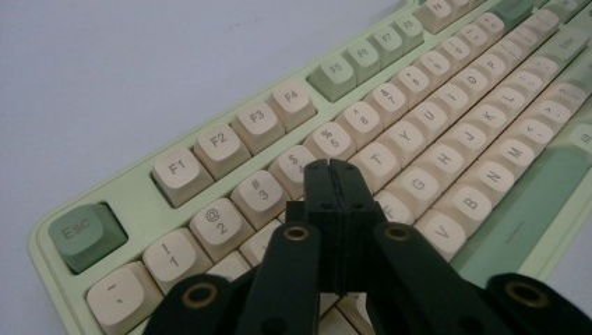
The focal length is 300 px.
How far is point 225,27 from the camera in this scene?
0.221 metres

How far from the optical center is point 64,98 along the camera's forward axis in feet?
0.595

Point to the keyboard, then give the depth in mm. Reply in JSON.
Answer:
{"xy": [419, 126], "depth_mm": 141}

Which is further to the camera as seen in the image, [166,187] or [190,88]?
[190,88]

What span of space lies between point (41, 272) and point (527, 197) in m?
0.186

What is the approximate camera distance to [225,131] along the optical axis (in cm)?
12.3

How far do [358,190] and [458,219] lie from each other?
0.061 metres

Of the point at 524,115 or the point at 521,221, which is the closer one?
the point at 521,221

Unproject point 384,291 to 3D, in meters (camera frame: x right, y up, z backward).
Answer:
(0.019, -0.027, -0.066)

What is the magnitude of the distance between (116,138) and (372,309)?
0.159 meters

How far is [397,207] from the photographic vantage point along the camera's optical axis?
0.118 meters

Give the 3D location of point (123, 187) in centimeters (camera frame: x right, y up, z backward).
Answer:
(-6.8, -0.8, -11.9)

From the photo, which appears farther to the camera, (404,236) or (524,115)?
(524,115)

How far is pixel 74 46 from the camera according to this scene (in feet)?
0.673

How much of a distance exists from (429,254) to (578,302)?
0.405 feet

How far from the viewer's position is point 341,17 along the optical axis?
0.232 metres

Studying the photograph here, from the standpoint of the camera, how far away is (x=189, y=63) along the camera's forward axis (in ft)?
0.655

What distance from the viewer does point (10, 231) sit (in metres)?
0.139
